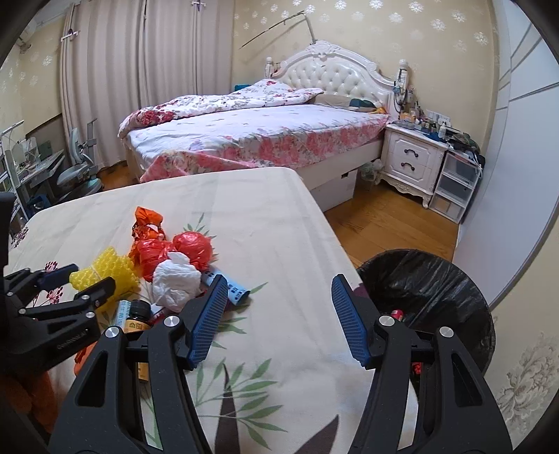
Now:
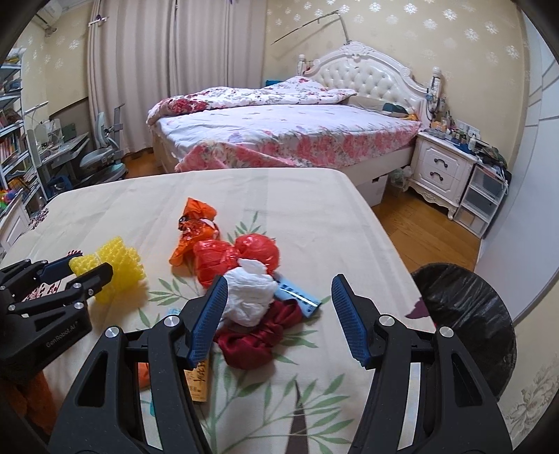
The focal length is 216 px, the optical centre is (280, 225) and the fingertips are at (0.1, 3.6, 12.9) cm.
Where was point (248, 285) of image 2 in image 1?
[172, 274]
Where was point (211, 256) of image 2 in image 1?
[150, 253]
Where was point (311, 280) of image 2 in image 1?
[244, 272]
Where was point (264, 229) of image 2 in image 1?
[207, 229]
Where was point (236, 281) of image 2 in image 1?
[163, 271]
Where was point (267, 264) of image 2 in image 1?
[197, 257]
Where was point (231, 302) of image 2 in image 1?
[161, 290]
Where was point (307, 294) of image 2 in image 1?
[237, 284]
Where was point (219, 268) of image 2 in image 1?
[156, 262]
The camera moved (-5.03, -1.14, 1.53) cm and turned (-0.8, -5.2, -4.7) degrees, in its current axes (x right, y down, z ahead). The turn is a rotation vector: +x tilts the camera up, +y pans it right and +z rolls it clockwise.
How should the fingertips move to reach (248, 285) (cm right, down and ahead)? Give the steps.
Same point in image 1: (172, 274)
Lens distortion: too large to triangulate
Depth by eye ≈ 14.1 cm
Right of the camera ≈ -2.1 cm
Down from the camera ≈ 4.1 cm
From the fingertips = (right, down, depth) - fingertips = (-2.1, 4.1, 14.1) - (0.1, 3.6, 12.9) = (-2.2, 0.5, 1.2) cm
Is that point where the fingertips would close? maybe
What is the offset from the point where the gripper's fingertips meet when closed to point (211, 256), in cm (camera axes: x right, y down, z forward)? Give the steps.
Same point in image 1: (150, 253)
Lens distortion: too large to triangulate
Depth by eye ≈ 17.0 cm
Right of the camera ≈ -5.7 cm
Down from the camera ≈ 2.6 cm
From the fingertips = (right, down, depth) - fingertips = (-5.7, 2.6, 17.0) - (0.1, 3.6, 12.9) = (-5.8, -1.0, 4.1) cm
Is that point where the fingertips would close? no
